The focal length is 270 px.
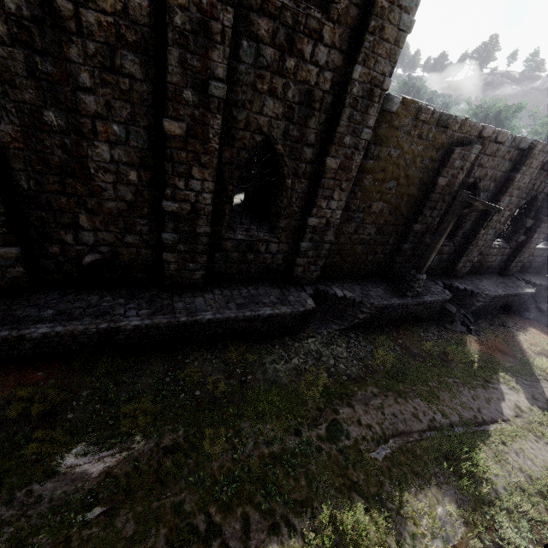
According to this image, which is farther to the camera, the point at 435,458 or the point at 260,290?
the point at 260,290

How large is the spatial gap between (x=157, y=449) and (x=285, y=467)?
2893 millimetres

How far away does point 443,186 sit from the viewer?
11.0m

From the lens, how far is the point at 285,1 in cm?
625

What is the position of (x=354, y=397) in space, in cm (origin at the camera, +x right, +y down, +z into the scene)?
(248, 383, 849)

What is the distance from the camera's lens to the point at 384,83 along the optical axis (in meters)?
7.82

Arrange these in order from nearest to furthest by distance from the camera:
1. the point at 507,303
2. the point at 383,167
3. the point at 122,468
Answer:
the point at 122,468, the point at 383,167, the point at 507,303

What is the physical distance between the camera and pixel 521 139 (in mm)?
11539

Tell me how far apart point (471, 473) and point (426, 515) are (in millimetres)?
1796

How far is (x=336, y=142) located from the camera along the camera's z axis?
828 cm

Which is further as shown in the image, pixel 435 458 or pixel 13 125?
pixel 435 458

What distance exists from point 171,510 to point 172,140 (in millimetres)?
7907

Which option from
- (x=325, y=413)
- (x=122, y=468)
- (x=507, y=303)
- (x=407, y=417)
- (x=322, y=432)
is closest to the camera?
(x=122, y=468)

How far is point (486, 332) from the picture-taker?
46.1ft

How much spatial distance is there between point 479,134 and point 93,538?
15.9 metres

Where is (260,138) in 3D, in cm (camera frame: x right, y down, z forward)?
(-37, -381, 768)

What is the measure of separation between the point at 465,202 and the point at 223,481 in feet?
38.2

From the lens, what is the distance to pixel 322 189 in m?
9.04

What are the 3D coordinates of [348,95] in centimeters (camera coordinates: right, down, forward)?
(209, -498, 764)

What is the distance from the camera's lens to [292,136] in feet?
26.2

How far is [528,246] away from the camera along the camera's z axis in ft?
53.9

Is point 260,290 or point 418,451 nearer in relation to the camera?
point 418,451

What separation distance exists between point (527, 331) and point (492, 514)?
41.8 feet
